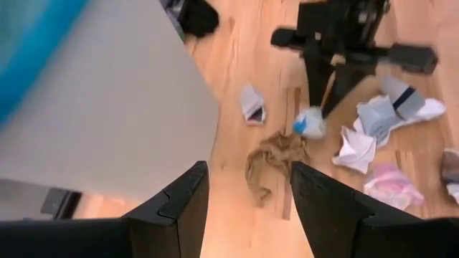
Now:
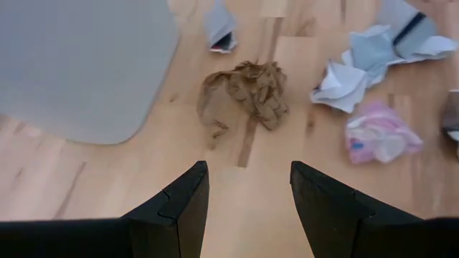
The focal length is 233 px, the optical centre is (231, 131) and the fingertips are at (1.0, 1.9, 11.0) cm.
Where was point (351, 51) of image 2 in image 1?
[360, 120]
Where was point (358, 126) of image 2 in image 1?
[373, 186]
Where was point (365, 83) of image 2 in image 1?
[374, 147]
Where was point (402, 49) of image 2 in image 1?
[402, 111]
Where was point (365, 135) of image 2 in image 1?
[379, 195]
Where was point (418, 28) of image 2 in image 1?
[411, 98]
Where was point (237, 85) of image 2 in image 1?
[274, 155]
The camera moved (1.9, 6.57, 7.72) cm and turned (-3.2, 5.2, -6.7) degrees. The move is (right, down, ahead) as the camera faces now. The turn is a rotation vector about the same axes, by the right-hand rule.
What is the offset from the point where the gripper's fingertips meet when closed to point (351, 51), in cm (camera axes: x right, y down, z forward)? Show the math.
Match in image 1: (360, 120)
Lens distortion: small
Corrected for the turn = (360, 120) rotated by (3.2, -5.2, 6.7) degrees = (335, 121)
Parallax in y = 121 − 51 = 70 px
Pixels from centre = 121 − 131 = -10 px
Depth = (focal length × move down − pixels from centre × move ahead) ÷ parallax = (233 × 6.57 − (-10) × 7.72) ÷ 70 = (1530.81 − (-77.2)) ÷ 70 = 1608.01 ÷ 70 = 23.0 cm
Right of the camera = (x − centre x) × depth ÷ focal length = (351 − 231) × 23.0 ÷ 233 = 11.8 cm
Down from the camera = (y − centre y) × depth ÷ focal length = (51 − 131) × 23.0 ÷ 233 = -7.9 cm
From the fingertips = (right, down, depth) − fingertips = (11.8, -7.9, 23.0) − (1.0, 1.9, 11.0) = (10.8, -9.8, 12.0) cm
If I closed now, would that point be between the fingertips? no
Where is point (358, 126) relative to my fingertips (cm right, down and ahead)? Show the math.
Match in image 1: (373, 186)
Lens distortion: small
Corrected for the turn = (373, 186) rotated by (3.2, -5.2, 6.7) degrees = (338, 184)
Parallax in y = 184 − 126 = 58 px
Pixels from centre = 184 − 131 = 53 px
Depth = (focal length × move down − pixels from centre × move ahead) ÷ parallax = (233 × 6.57 − 53 × 7.72) ÷ 58 = (1530.81 − 409.16) ÷ 58 = 1121.65 ÷ 58 = 19.3 cm
Right of the camera = (x − centre x) × depth ÷ focal length = (358 − 231) × 19.3 ÷ 233 = 10.5 cm
Down from the camera = (y − centre y) × depth ÷ focal length = (126 − 131) × 19.3 ÷ 233 = -0.4 cm
From the fingertips = (right, down, depth) − fingertips = (10.5, -0.4, 19.3) − (1.0, 1.9, 11.0) = (9.5, -2.3, 8.3) cm
If I closed now, would that point be between the fingertips? no
